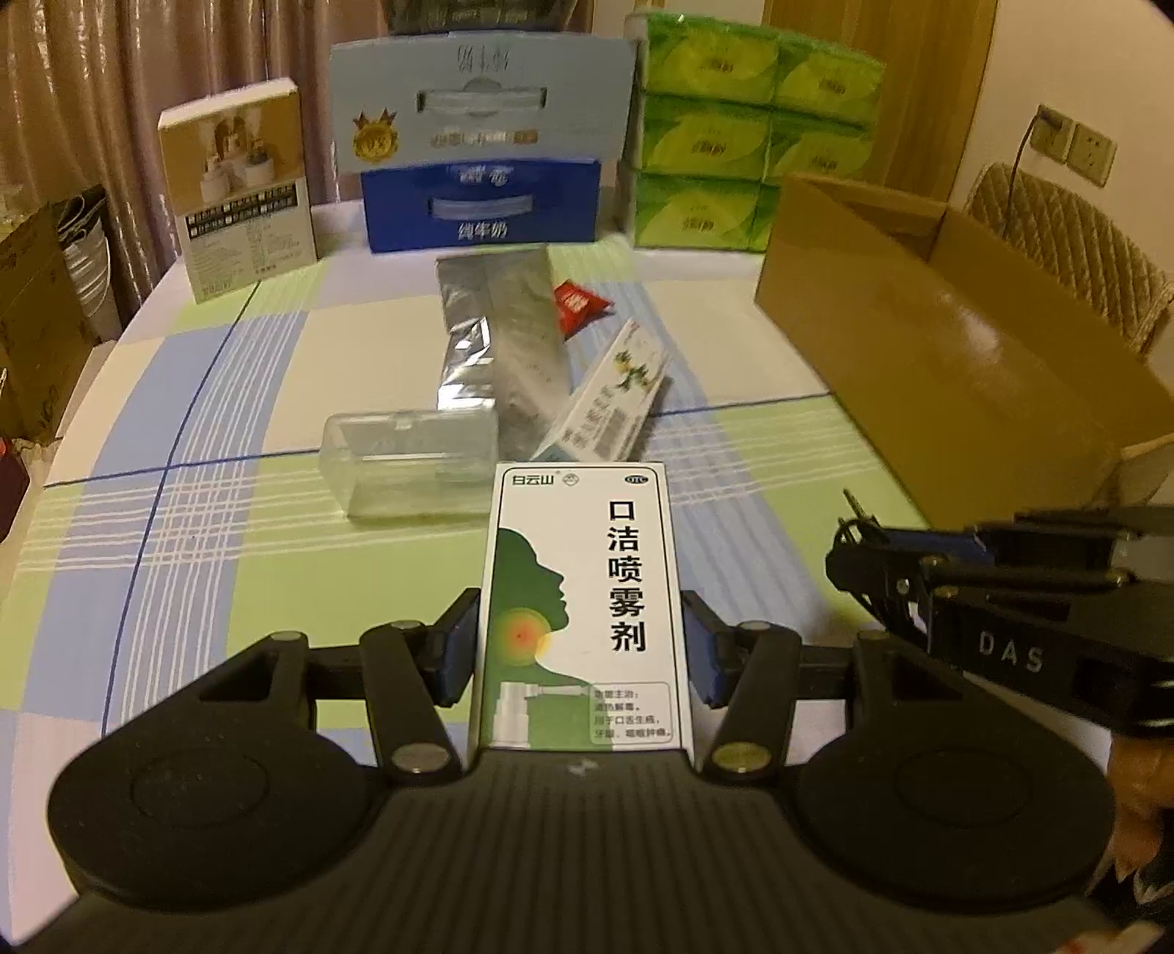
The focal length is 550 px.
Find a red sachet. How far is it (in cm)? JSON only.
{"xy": [580, 305], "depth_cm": 40.4}
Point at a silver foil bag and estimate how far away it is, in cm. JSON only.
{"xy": [507, 346], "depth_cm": 30.9}
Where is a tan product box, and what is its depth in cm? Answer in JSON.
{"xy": [239, 191], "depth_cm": 37.4}
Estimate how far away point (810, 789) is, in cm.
5.1
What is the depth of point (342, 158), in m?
0.406
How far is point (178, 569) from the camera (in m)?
0.235
